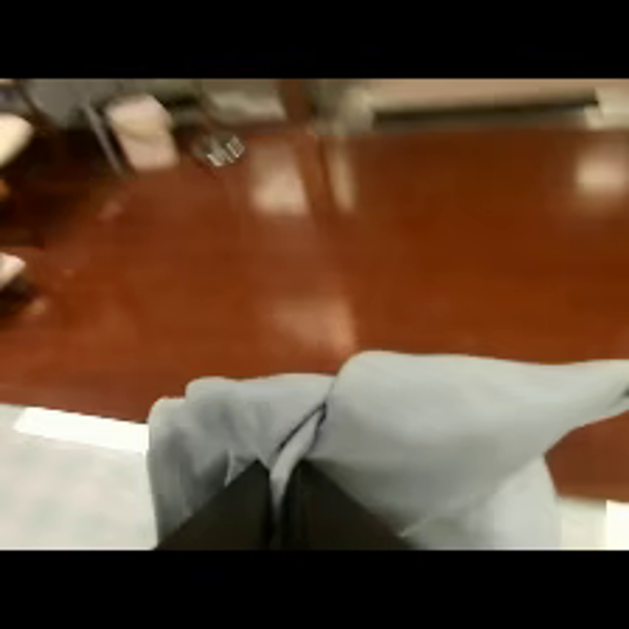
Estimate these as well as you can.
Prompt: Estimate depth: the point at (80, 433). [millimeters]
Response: 908 mm

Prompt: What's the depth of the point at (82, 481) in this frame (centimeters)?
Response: 84.5 cm

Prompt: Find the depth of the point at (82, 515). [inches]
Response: 31.8 in

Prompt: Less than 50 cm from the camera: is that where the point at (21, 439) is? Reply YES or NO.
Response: NO

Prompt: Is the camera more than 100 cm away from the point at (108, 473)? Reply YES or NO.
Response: NO

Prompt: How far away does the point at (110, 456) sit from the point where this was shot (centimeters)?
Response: 86.6 cm

